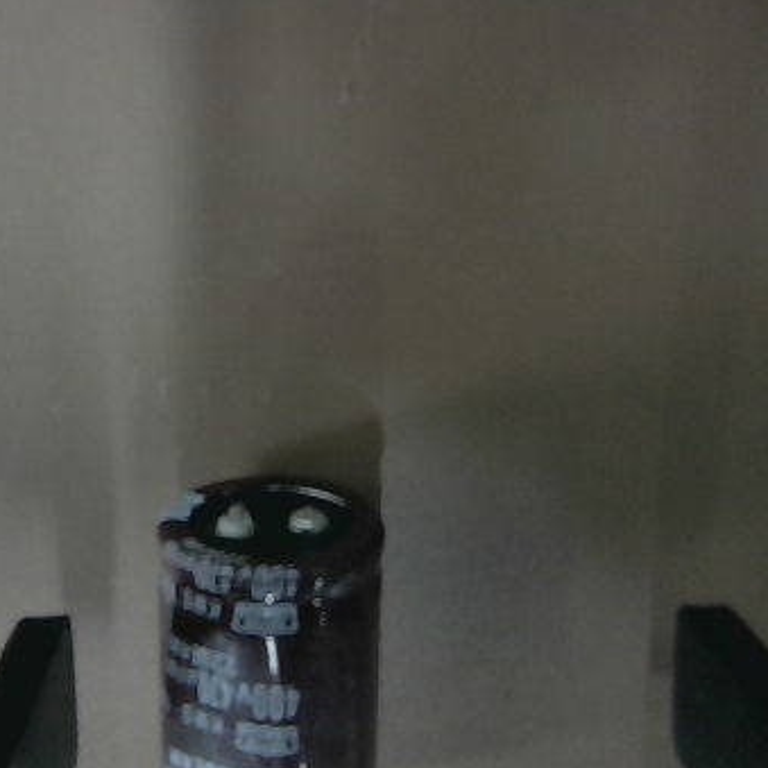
whats the distance to the capacitor at pixel [268, 649] from the gripper fingers
Options: 3.7 centimetres | 5.9 centimetres | 2.3 centimetres | 9.6 centimetres
Answer: 3.7 centimetres
